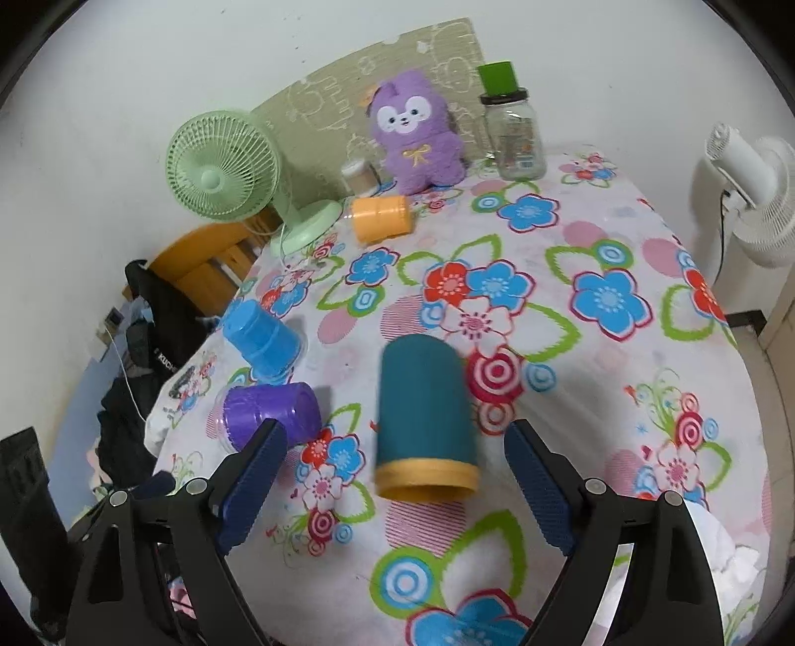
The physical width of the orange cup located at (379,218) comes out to 8 centimetres.
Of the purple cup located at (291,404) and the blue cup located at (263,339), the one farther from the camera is the blue cup.
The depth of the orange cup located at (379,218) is 39 centimetres.
